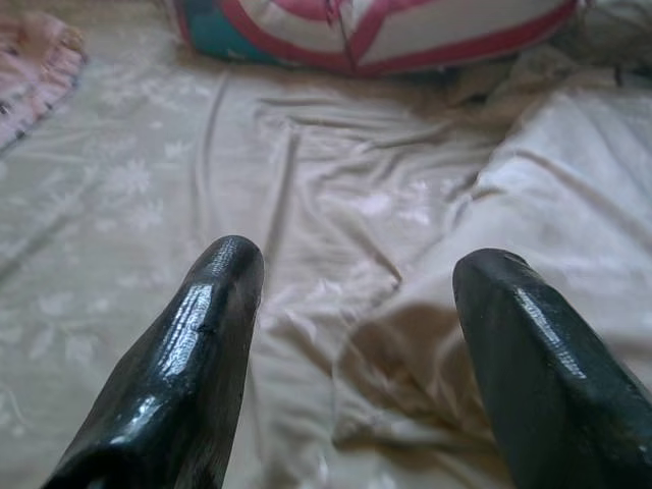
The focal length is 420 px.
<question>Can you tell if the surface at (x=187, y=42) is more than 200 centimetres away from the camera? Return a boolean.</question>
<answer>False</answer>
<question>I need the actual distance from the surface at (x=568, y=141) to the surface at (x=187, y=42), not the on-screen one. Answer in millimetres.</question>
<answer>856 millimetres or so.</answer>
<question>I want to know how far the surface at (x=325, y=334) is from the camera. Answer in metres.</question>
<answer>Depth: 0.427 metres.</answer>
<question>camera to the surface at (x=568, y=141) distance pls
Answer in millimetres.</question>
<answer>The surface at (x=568, y=141) sits about 540 millimetres away.</answer>
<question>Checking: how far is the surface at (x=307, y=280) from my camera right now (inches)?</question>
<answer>That's 19.3 inches.</answer>
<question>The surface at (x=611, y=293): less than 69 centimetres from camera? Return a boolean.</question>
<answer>True</answer>
